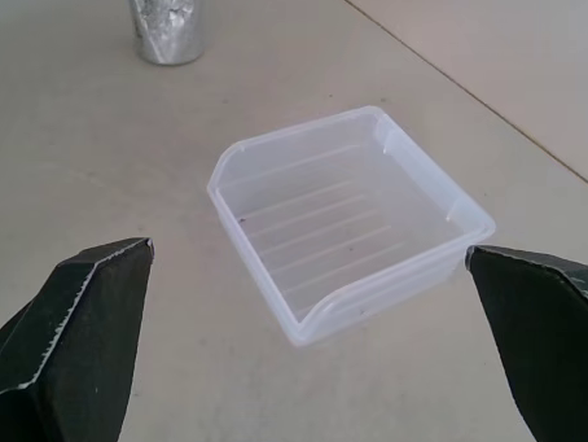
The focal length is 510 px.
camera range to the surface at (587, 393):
7 cm
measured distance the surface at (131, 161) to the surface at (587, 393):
28 cm
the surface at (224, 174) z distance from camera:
30 cm
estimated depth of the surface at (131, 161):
31 cm
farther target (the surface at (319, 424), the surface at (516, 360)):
The surface at (319, 424)
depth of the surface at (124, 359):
8 cm
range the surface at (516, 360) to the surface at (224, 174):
23 cm
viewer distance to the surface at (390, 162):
34 cm
